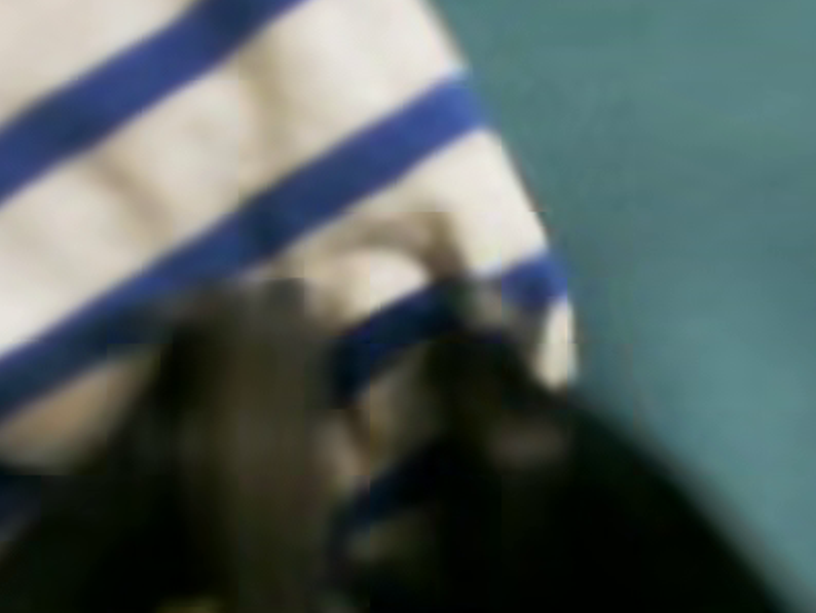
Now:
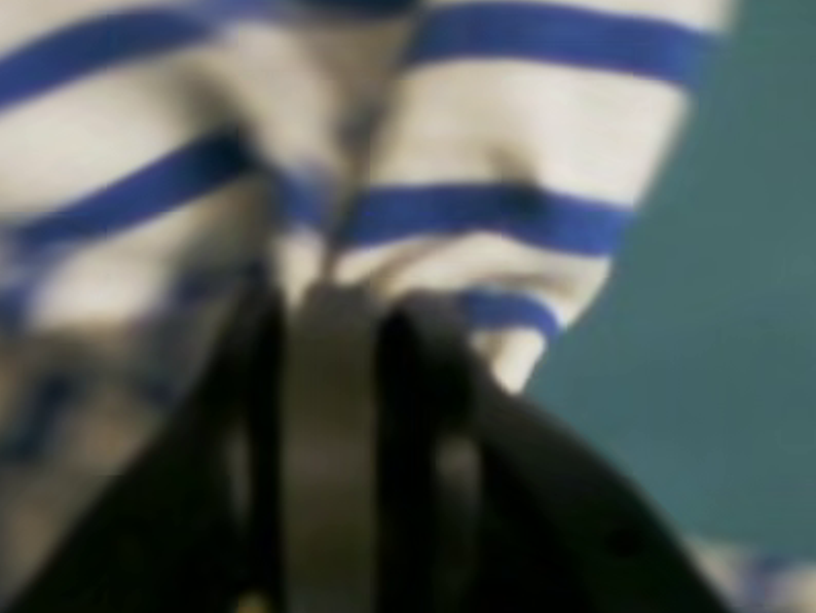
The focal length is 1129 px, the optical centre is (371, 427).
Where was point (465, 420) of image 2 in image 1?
on the gripper
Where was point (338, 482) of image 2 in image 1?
moved
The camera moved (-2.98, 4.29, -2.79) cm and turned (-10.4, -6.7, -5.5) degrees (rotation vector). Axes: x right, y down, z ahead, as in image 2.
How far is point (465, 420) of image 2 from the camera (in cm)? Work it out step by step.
In image 1: it moves with the camera, so can't triangulate
Depth ≈ 9.4 cm
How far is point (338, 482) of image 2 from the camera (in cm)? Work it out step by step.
In image 1: it moved, so can't triangulate
Depth ≈ 9.2 cm
